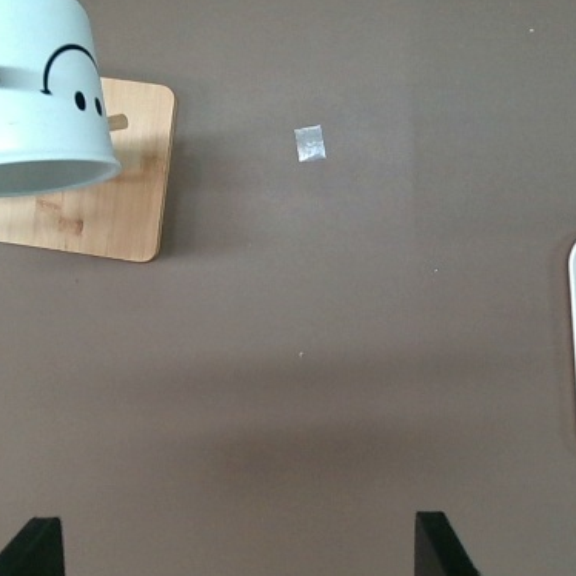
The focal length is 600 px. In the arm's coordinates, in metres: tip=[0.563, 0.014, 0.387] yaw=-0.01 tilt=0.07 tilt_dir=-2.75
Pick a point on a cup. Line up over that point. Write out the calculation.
Cup: pixel (6, 102)
Where the gripper would land: (297, 320)
Error right in the picture ≈ -0.116 m
Error up in the picture ≈ 0.140 m
Picture right, in the arm's axes = (cos(yaw), sin(yaw)) = (cos(-0.01), sin(-0.01)) = (1.000, -0.010)
Picture up, in the arm's axes = (-sin(yaw), cos(yaw)) = (0.010, 1.000)
Move = error right × picture right + error up × picture up = -0.116 × (1.000, -0.010) + 0.140 × (0.010, 1.000) = (-0.115, 0.141) m
Goal = tip + move = (0.563, 0.014) + (-0.115, 0.141) = (0.448, 0.155) m
Distance to move = √((-0.115)² + 0.141²) = 0.182 m
Lined up before moving (within 0.02 m)? 0.182 ≥ 0.02, so no
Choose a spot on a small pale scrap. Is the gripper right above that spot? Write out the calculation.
Small pale scrap: pixel (308, 137)
Where the gripper would land: (297, 320)
Error right in the picture ≈ 0.011 m
Error up in the picture ≈ 0.165 m
Picture right, in the arm's axes = (cos(yaw), sin(yaw)) = (cos(-0.01), sin(-0.01)) = (1.000, -0.010)
Picture up, in the arm's axes = (-sin(yaw), cos(yaw)) = (0.010, 1.000)
Move = error right × picture right + error up × picture up = 0.011 × (1.000, -0.010) + 0.165 × (0.010, 1.000) = (0.013, 0.165) m
Goal = tip + move = (0.563, 0.014) + (0.013, 0.165) = (0.576, 0.179) m
Distance to move = √(0.013² + 0.165²) = 0.166 m
Lined up (within 0.02 m)? 0.166 ≥ 0.02, so no
